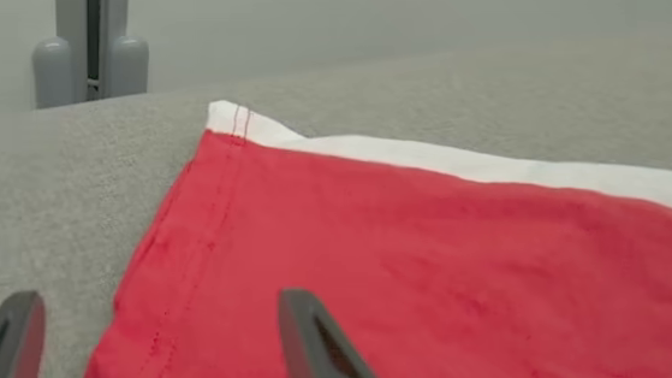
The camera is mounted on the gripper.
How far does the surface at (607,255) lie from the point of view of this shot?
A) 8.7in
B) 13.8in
A
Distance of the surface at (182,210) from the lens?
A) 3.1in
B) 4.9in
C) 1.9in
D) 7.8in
D
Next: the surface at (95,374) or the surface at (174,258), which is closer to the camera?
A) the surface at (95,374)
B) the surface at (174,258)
A
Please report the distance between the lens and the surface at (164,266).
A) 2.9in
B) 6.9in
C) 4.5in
B
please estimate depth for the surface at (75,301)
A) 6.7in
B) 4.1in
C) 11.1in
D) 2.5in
A
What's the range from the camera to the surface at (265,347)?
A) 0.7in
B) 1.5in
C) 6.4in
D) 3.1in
C
